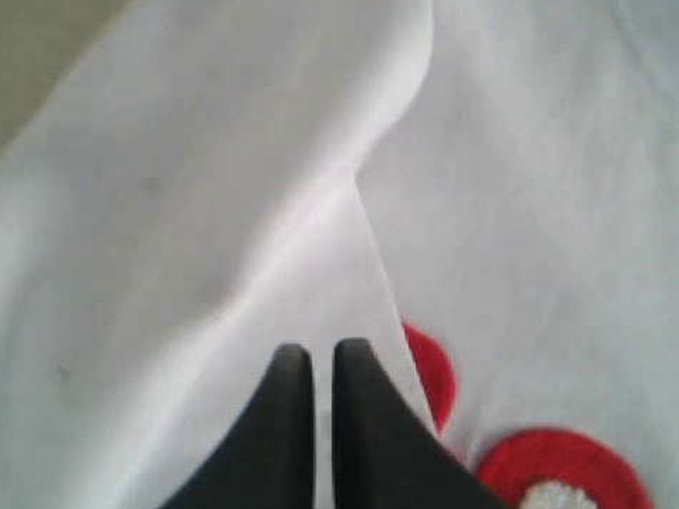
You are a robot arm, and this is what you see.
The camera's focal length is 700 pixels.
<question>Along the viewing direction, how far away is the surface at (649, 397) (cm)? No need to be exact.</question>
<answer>17 cm</answer>
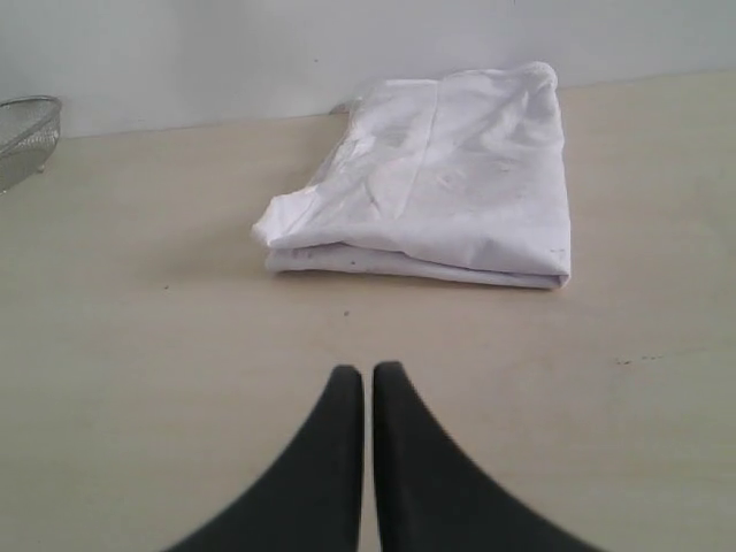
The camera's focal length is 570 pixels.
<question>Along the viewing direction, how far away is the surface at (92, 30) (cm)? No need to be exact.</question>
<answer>68 cm</answer>
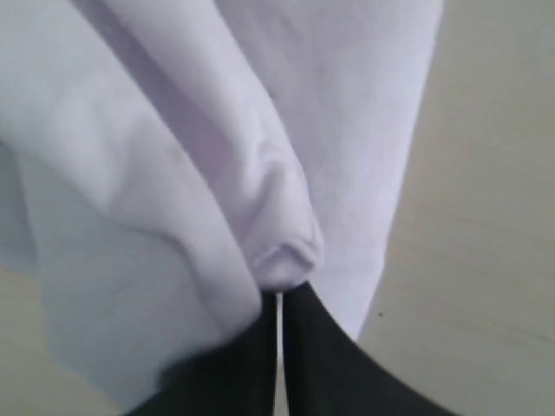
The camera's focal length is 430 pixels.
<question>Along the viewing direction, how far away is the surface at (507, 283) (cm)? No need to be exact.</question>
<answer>15 cm</answer>
